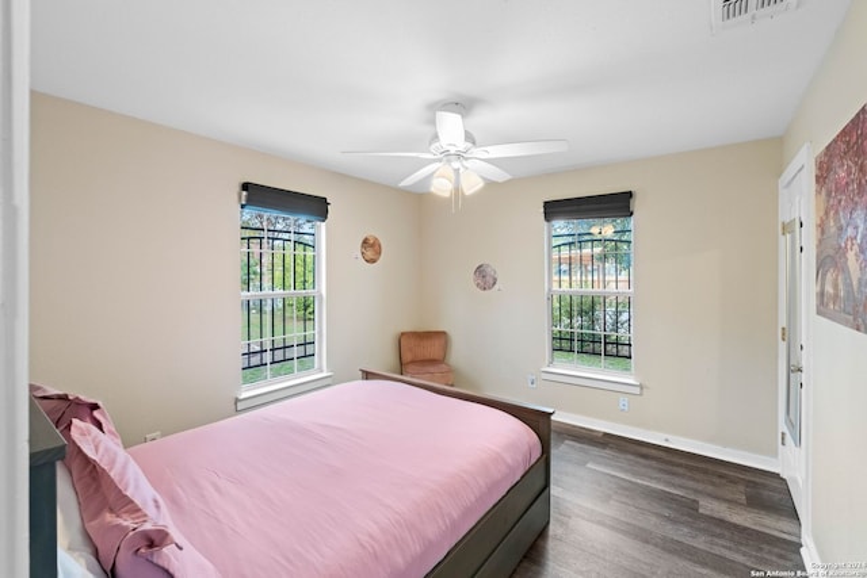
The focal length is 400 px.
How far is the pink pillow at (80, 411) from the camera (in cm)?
157.0
